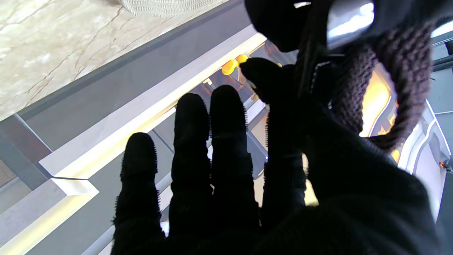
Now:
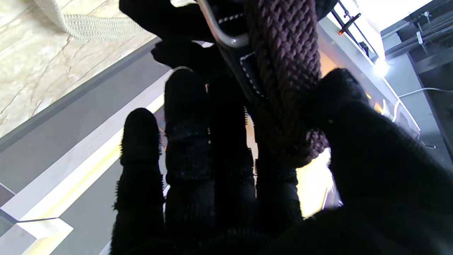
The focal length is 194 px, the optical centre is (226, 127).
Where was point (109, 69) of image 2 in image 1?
[148, 45]
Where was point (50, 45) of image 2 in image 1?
[102, 15]
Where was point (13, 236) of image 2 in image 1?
[46, 190]
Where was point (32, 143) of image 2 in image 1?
[71, 106]
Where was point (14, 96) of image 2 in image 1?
[62, 60]
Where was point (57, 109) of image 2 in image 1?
[96, 77]
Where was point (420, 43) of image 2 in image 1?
out of view
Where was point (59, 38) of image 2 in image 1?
[112, 9]
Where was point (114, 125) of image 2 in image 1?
[146, 101]
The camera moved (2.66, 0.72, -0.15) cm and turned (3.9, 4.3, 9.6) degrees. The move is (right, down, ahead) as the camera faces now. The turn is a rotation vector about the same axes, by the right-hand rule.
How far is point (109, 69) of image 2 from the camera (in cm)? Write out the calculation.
In image 1: (148, 45)
Lens distortion: small
Without the rotation = (148, 45) rotated by (-3.9, -4.3, -9.6) degrees = (121, 73)
Shift in x = 121 - 109 = 12 px
Pixels from centre = 121 - 226 = -105 px
Depth = (focal length * move right - pixels from centre * move ahead) / shift = (194 * 2.66 - (-105) * (-0.15)) / 12 = (516.04 - 15.75) / 12 = 500.29 / 12 = 41.7 cm
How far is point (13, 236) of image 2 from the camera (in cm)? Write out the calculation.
In image 1: (46, 190)
Lens distortion: too large to triangulate
Estimated depth ~ 27.3 cm
